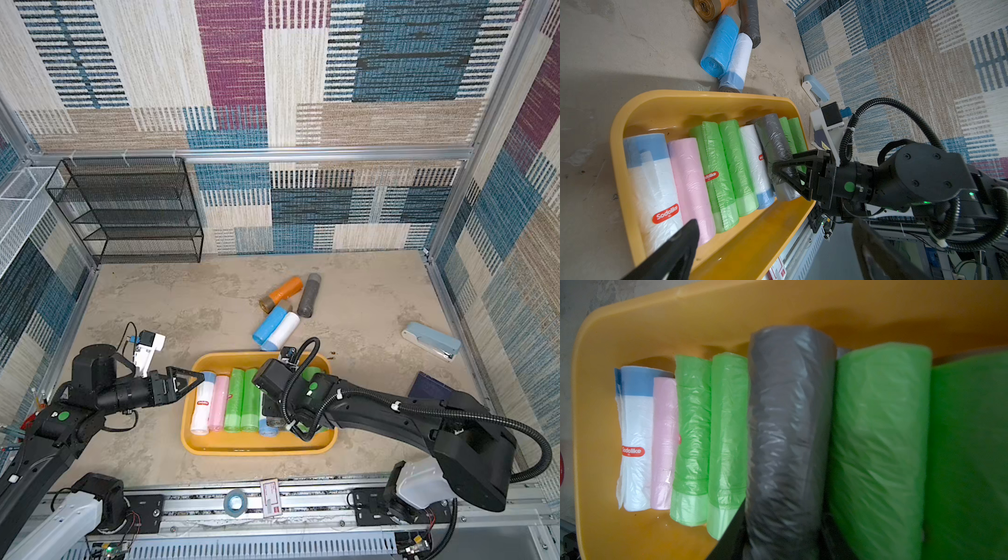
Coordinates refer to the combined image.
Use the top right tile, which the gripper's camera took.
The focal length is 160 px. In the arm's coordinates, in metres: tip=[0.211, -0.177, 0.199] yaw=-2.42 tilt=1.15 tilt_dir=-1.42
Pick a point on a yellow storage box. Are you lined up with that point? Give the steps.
Yellow storage box: at (705, 102)
Where the gripper would land if it went straight down: (680, 217)
Error right in the picture ≈ -0.006 m (measured in the arm's xy plane; from this camera angle, the point appears right of the landing spot)
Error up in the picture ≈ 0.135 m
Picture right, in the arm's axes = (cos(yaw), sin(yaw)) = (cos(-2.42), sin(-2.42)) = (-0.751, -0.661)
Picture up, in the arm's axes = (-sin(yaw), cos(yaw)) = (0.661, -0.751)
Move = error right × picture right + error up × picture up = -0.006 × (-0.751, -0.661) + 0.135 × (0.661, -0.751) = (0.094, -0.097) m
Goal = tip + move = (0.211, -0.177) + (0.094, -0.097) = (0.305, -0.274) m
Length of the move = √(0.094² + (-0.097)²) = 0.135 m
Lined up (within 0.02 m)? 0.135 ≥ 0.02, so no
